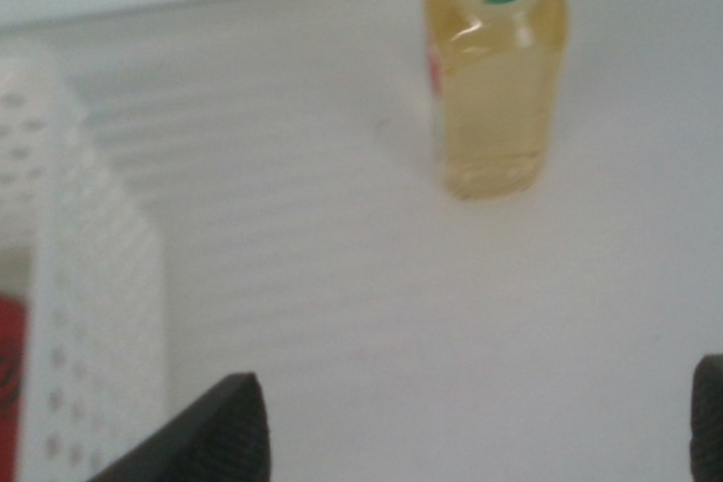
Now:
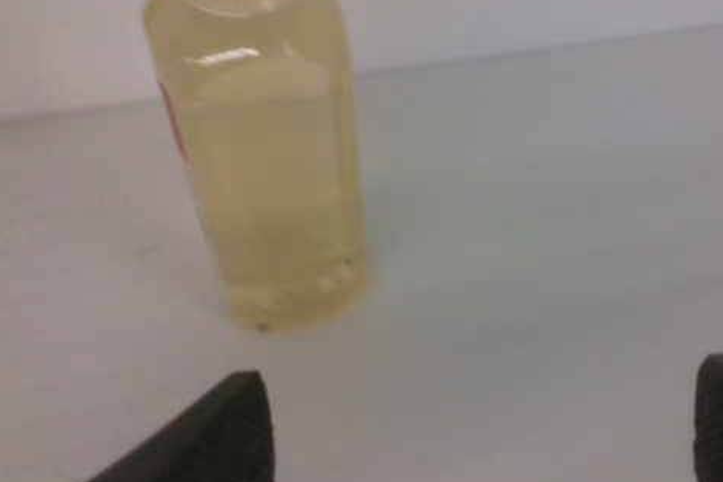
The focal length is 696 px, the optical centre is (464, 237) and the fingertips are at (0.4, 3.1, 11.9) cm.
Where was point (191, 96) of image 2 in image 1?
[454, 71]
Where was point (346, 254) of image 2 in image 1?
[531, 151]
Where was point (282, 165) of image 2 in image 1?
[502, 103]
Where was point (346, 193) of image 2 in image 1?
[539, 117]
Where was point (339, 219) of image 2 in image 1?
[530, 130]
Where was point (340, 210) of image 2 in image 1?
[534, 126]
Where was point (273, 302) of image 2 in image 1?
[474, 182]
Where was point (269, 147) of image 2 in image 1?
[497, 94]
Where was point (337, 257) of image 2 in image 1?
[524, 153]
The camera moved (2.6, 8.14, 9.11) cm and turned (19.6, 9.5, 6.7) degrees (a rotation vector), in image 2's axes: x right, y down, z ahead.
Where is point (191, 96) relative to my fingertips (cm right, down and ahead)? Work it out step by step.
Match in image 1: (454, 71)
Lens distortion: small
Corrected for the turn = (454, 71) rotated by (-19.6, -9.5, -6.7) degrees = (332, 321)
Shift in y = 321 - 96 = 225 px
Pixels from centre = 321 - 237 = 84 px
Depth = (focal length * move down - pixels from centre * move ahead) / shift = (696 * 8.14 - 84 * 9.11) / 225 = (5665.44 - 765.24) / 225 = 4900.2 / 225 = 21.8 cm
Right of the camera = (x - centre x) * depth / focal length = (191 - 464) * 21.8 / 696 = -8.6 cm
Down from the camera = (y - centre y) * depth / focal length = (96 - 237) * 21.8 / 696 = -4.4 cm
From the fingertips = (right, down, depth) - fingertips = (-8.6, -4.4, 21.8) - (0.4, 3.1, 11.9) = (-9.0, -7.5, 9.9) cm
If I closed now, would that point be between the fingertips? no
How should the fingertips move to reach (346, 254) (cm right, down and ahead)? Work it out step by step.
Match in image 1: (531, 151)
Lens distortion: small
Corrected for the turn = (531, 151) rotated by (-19.6, -9.5, -6.7) degrees = (418, 391)
Shift in y = 391 - 254 = 137 px
Pixels from centre = 391 - 237 = 154 px
Depth = (focal length * move down - pixels from centre * move ahead) / shift = (696 * 8.14 - 154 * 9.11) / 137 = (5665.44 - 1402.94) / 137 = 4262.5 / 137 = 31.1 cm
Right of the camera = (x - centre x) * depth / focal length = (346 - 464) * 31.1 / 696 = -5.3 cm
Down from the camera = (y - centre y) * depth / focal length = (254 - 237) * 31.1 / 696 = 0.8 cm
From the fingertips = (right, down, depth) - fingertips = (-5.3, 0.8, 31.1) - (0.4, 3.1, 11.9) = (-5.7, -2.3, 19.2) cm
If I closed now, would that point be between the fingertips? no
